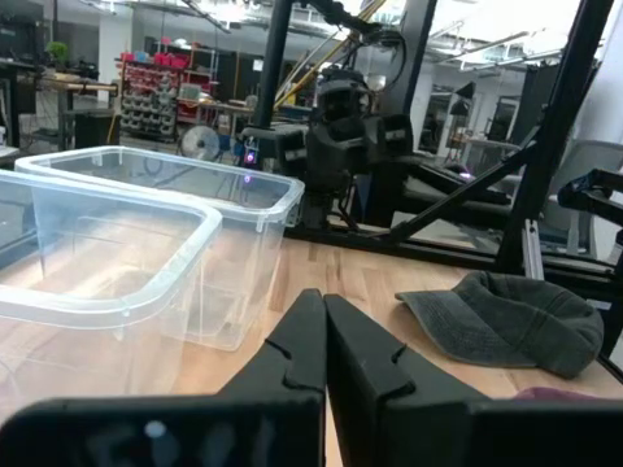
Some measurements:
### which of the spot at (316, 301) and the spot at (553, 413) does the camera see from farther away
the spot at (316, 301)

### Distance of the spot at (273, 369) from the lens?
6.6 centimetres

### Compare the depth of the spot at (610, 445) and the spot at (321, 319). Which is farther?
the spot at (321, 319)

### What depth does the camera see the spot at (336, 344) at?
8.3 centimetres

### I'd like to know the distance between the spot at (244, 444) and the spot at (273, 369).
3.1 centimetres

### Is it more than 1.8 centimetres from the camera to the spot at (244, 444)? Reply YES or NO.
YES

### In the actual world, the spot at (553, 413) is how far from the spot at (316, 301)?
6.6 centimetres

